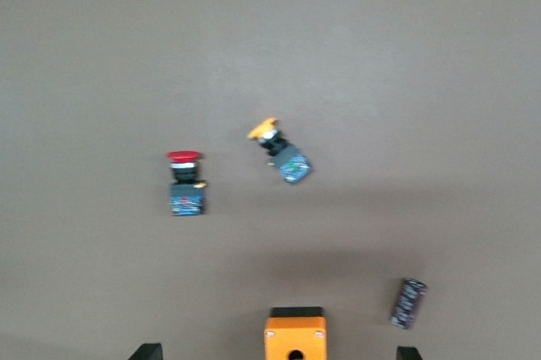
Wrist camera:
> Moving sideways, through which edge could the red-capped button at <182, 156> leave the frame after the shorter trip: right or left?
left
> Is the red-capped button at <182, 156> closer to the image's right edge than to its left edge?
no
